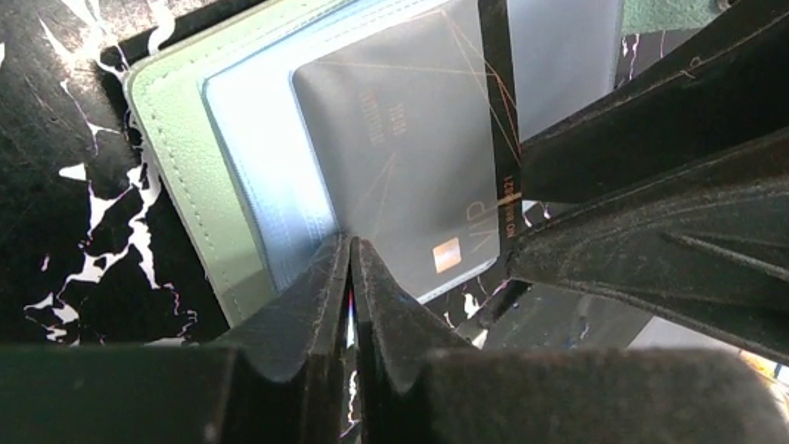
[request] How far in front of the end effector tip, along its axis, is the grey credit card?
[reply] The grey credit card: 1.8 cm.
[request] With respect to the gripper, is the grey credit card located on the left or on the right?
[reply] That's right.
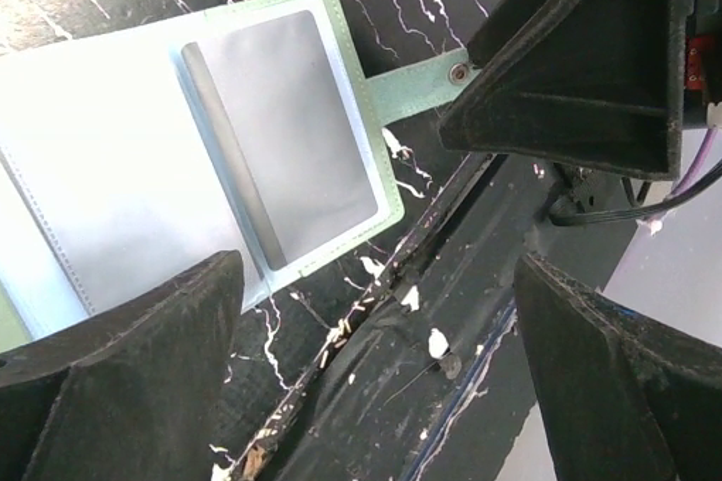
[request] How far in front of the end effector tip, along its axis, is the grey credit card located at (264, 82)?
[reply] The grey credit card: 7.9 cm.
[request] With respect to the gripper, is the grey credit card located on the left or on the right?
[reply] That's left.
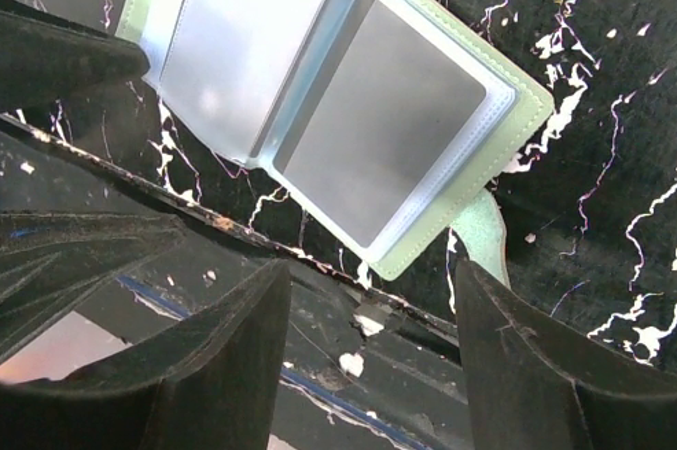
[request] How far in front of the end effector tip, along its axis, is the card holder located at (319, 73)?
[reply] The card holder located at (319, 73): 8.1 cm.
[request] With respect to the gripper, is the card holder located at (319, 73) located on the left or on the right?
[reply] That's left.
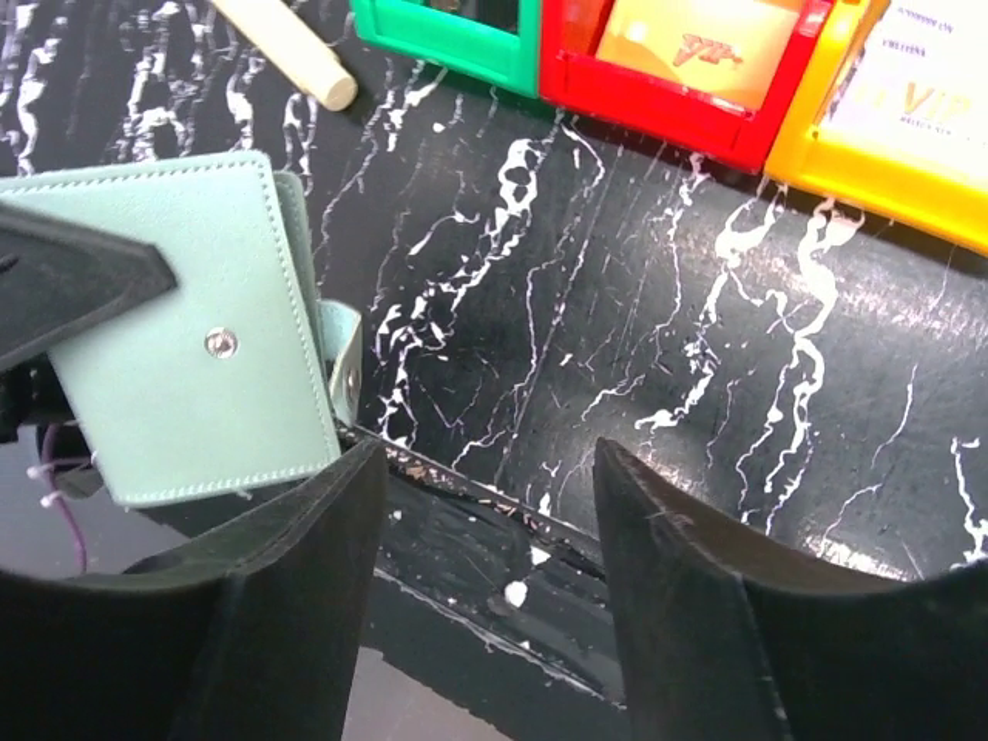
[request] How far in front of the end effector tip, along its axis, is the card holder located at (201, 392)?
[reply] The card holder located at (201, 392): 3.3 cm.
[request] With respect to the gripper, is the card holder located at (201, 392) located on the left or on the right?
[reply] That's left.
